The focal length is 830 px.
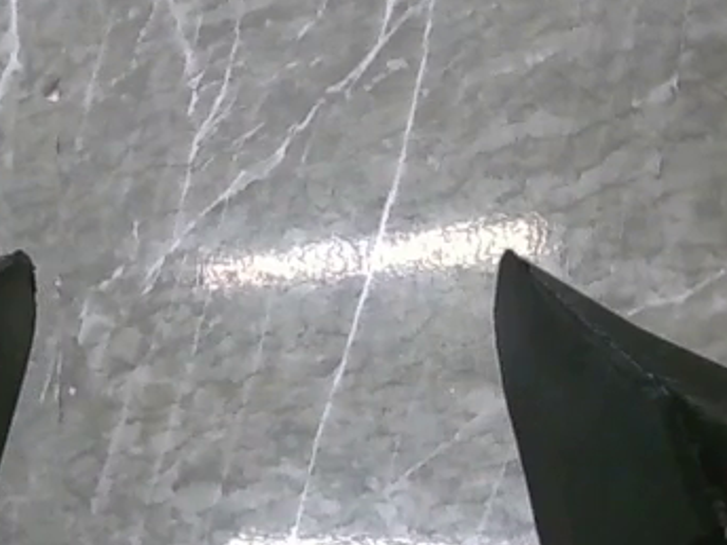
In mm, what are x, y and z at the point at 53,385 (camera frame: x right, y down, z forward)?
(-159, 58, 423)

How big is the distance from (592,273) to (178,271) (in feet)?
0.619

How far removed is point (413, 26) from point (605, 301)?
135 mm

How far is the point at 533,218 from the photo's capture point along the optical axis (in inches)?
12.66

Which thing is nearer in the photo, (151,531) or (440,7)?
(440,7)

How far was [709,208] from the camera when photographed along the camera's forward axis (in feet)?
0.972

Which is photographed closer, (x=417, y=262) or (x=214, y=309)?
(x=417, y=262)

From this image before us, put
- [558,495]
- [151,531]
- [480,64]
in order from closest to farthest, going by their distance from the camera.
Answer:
[558,495] < [480,64] < [151,531]

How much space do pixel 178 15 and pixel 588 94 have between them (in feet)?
0.672

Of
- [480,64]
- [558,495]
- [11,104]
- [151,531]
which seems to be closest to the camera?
[558,495]

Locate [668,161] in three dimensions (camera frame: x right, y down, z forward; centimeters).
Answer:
(10.8, -4.0, 30.2)

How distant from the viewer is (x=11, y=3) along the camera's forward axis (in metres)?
0.451

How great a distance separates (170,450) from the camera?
391 mm

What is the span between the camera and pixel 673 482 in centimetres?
8.5

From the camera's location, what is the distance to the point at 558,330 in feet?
0.384

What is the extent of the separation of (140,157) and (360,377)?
15.8 cm

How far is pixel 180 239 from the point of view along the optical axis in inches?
15.44

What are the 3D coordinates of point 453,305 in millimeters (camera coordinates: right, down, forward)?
(35, 12, 334)

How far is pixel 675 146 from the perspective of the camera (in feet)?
0.988

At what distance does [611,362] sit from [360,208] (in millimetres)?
258

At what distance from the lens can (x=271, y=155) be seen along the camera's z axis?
0.372m

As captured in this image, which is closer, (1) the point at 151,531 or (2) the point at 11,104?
(1) the point at 151,531

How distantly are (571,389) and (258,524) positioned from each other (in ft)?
0.924
